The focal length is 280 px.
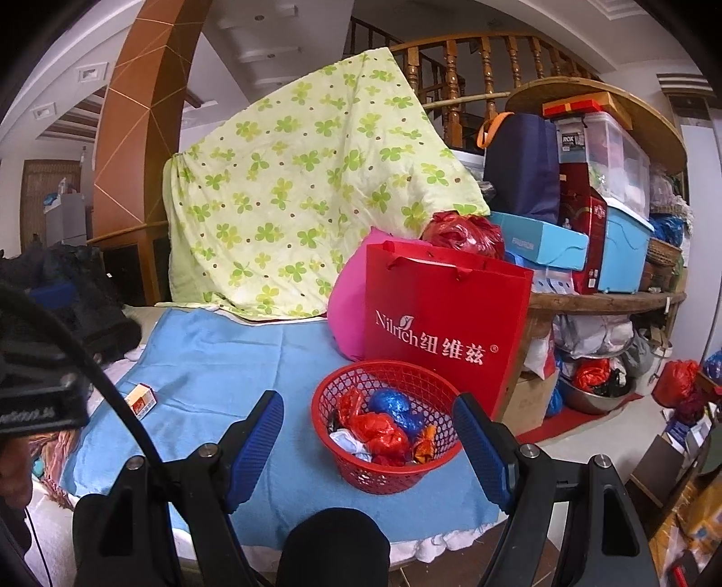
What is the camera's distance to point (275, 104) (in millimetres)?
1025

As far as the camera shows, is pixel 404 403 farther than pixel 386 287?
No

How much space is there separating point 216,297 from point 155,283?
0.343 meters

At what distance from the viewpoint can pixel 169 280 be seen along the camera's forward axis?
117.9cm

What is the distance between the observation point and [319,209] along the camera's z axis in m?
1.208

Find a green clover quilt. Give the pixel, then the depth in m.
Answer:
(293,198), 1.182 m

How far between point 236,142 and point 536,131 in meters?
1.280

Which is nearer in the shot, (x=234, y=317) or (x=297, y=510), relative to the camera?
(x=297, y=510)

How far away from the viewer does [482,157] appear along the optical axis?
124.7cm

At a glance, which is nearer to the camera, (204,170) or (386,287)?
(386,287)

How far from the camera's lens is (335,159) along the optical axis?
3.766 feet

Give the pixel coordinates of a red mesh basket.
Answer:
(356, 473)

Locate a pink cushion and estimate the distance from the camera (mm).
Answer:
[346,306], 776 mm

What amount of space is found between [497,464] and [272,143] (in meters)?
1.431

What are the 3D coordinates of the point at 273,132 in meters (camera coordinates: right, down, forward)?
(-0.446, -0.903, 1.069)

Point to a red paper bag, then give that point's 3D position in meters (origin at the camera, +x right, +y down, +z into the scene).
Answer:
(446, 325), at (0.144, 0.012, 0.481)

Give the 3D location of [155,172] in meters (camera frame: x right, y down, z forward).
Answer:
(-1.026, -0.712, 0.920)

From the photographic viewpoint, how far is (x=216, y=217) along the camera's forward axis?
3.689 feet

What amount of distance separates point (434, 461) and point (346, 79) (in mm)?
1584

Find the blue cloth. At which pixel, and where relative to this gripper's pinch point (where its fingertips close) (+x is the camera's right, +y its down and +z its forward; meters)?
[216, 361], offset (-0.447, 0.093, 0.612)

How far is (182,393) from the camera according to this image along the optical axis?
1.920 feet

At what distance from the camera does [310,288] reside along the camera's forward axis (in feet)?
3.927
